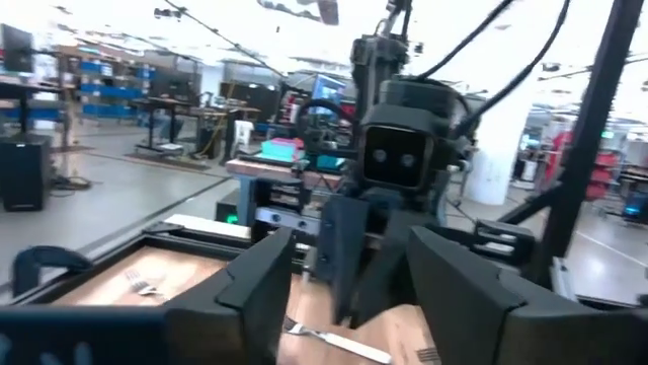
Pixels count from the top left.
The alignment correction needed for the white handle at column 366, row 349 in the gripper's own frame is 0.041m to the right and 0.288m down.
The white handle at column 366, row 349 has a depth from the camera of 0.422m.
